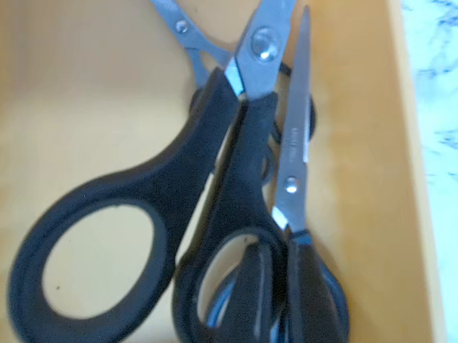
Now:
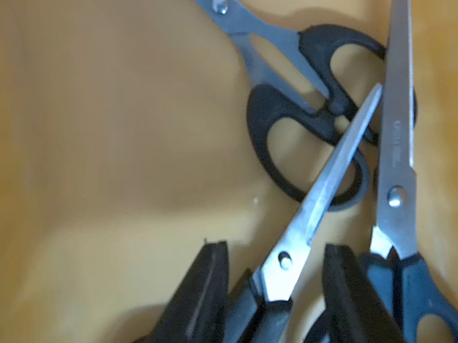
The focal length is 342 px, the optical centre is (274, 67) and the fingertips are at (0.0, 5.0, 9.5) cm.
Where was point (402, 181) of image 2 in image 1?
[297, 173]
